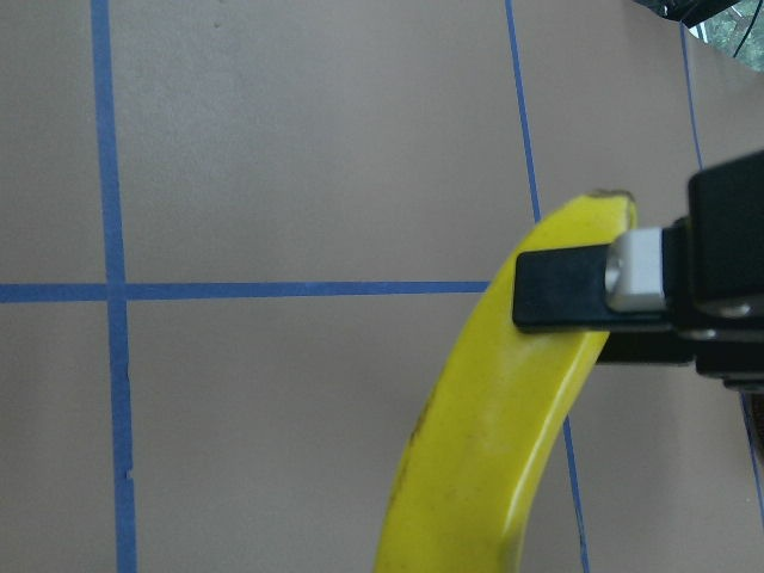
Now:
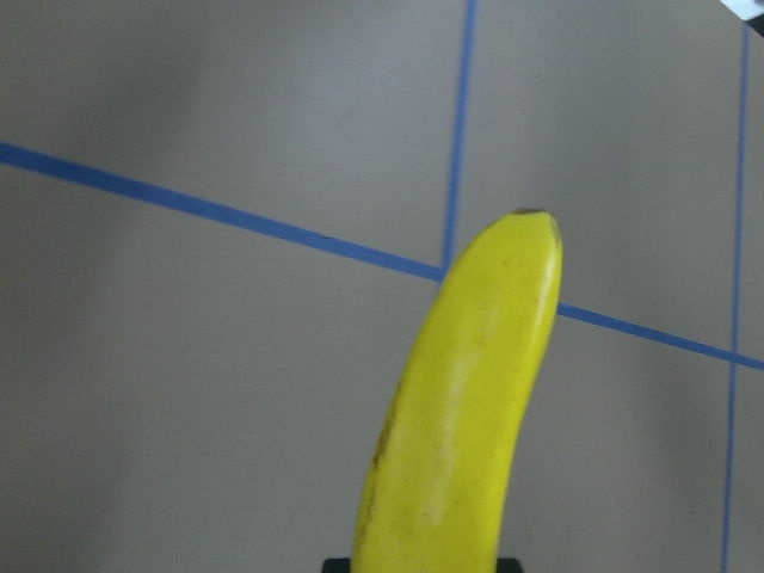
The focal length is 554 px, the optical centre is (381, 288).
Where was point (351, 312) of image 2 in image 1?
out of view
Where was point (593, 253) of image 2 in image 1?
[338, 215]
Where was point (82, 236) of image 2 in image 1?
out of view
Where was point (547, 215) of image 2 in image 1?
moved
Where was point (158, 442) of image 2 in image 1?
out of view
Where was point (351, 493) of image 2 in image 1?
out of view
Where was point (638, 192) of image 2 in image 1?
[385, 134]
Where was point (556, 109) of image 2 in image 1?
[247, 58]
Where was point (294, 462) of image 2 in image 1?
out of view
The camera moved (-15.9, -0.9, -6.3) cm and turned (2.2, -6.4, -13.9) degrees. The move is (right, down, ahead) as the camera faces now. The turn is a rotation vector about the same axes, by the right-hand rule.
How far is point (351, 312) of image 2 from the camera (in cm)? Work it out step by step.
In image 1: out of view, so can't triangulate
Depth by eye ≈ 35.6 cm
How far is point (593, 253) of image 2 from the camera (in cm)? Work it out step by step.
In image 1: (338, 215)
Lens distortion: small
With the camera's turn undone = (338, 215) rotated by (-2.2, 6.4, 13.9) degrees = (416, 236)
Parallax in x = 416 − 593 = -177 px
Pixels from centre = 416 − 381 = 35 px
Depth = (focal length × move right − pixels from centre × move ahead) / parallax = (554 × (-15.9) − 35 × (-6.3)) / (-177) = (-8808.6 − (-220.5)) / (-177) = -8588.1 / (-177) = 48.5 cm
